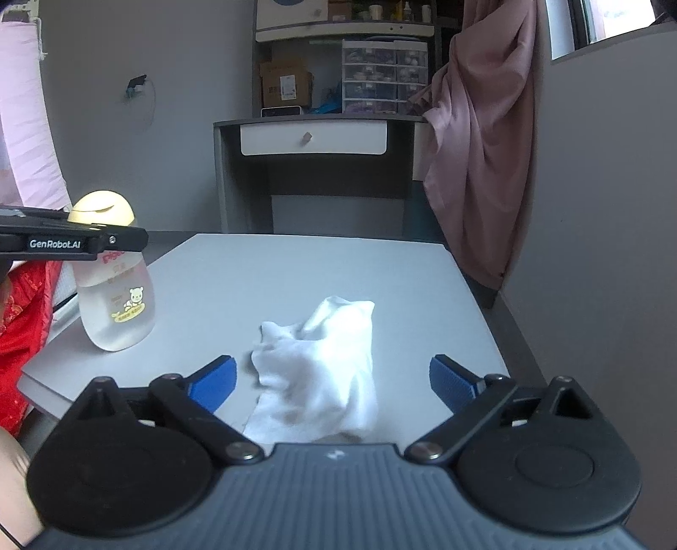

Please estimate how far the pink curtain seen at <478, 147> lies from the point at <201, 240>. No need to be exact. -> Looks like 35 in.
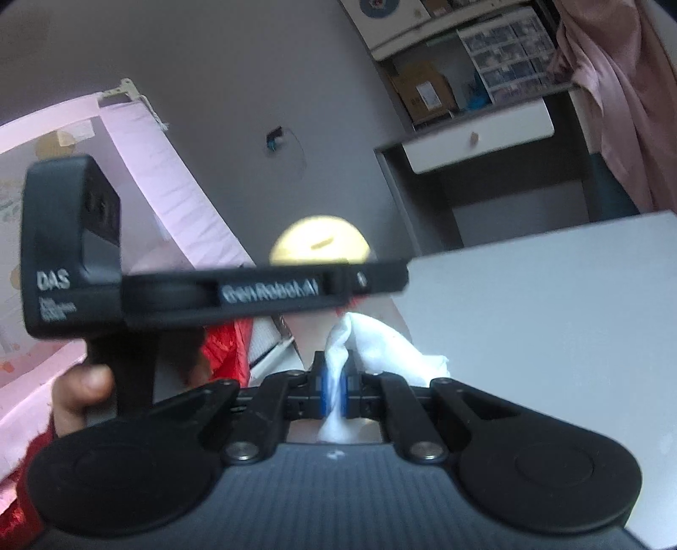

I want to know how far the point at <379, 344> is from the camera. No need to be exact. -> The point at <379, 344> sits about 5 in away.
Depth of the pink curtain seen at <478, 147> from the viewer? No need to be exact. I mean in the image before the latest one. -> That's 35 in.
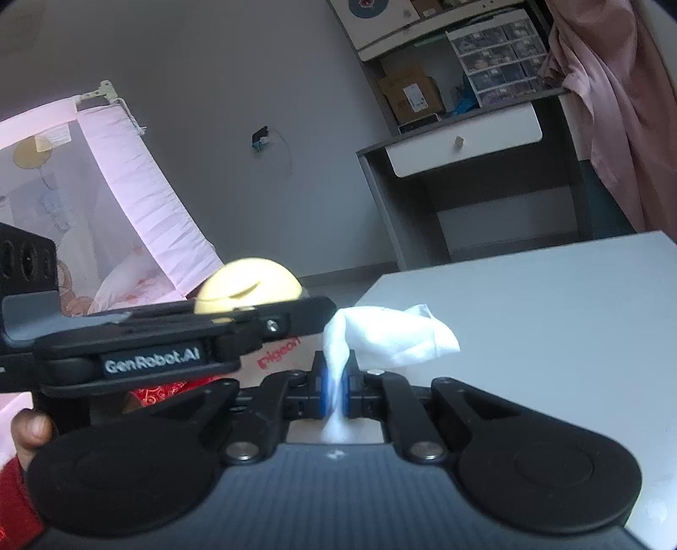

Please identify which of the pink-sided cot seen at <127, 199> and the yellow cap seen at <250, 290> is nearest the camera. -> The yellow cap is closest.
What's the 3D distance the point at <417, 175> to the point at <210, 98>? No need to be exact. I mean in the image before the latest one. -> About 72 in, straight-line.
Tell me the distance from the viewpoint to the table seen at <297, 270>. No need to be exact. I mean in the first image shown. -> The depth is 15 in.
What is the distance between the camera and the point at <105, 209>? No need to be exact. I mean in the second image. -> It's about 5 in away.
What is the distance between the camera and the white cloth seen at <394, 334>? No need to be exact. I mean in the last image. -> Roughly 6 in from the viewpoint.
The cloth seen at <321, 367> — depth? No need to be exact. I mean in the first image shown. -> The depth is 7 in.
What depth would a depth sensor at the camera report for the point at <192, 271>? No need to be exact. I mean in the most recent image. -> Close to 26 in.
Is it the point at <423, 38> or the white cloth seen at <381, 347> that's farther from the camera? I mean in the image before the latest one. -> The point at <423, 38> lies farther out.
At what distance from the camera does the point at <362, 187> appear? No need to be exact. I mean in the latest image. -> I'd say 70 in.
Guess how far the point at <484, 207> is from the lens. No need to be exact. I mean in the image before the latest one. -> The depth is 58 in.
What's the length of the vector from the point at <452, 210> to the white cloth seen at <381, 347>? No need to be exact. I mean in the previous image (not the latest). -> My estimate is 65 in.
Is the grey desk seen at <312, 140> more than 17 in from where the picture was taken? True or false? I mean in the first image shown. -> True.
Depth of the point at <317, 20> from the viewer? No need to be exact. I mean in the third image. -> The camera is 52 in from the point at <317, 20>.
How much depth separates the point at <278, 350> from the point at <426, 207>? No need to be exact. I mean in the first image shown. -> It's 34 in deeper.
